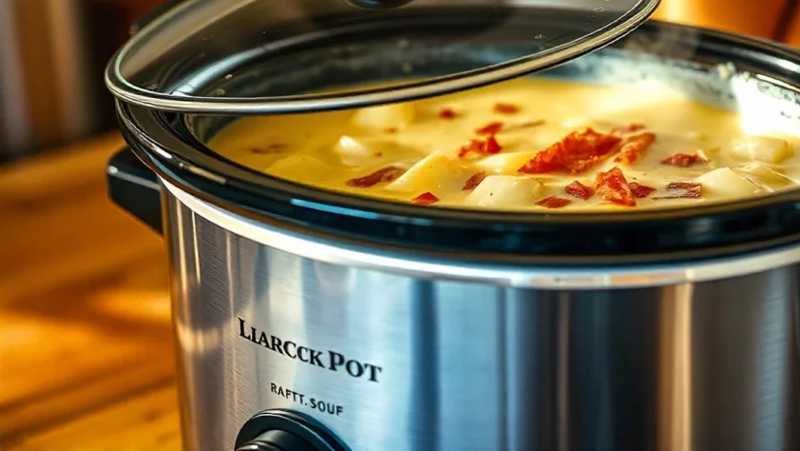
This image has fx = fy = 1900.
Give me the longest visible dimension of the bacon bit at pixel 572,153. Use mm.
40 millimetres
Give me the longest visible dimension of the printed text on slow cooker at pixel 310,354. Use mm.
47 millimetres
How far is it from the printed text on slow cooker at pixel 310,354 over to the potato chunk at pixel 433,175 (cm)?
10 centimetres
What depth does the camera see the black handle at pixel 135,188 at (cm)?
73 centimetres
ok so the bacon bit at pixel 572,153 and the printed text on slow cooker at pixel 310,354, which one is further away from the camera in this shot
The bacon bit
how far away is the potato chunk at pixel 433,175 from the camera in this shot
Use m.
0.69 metres
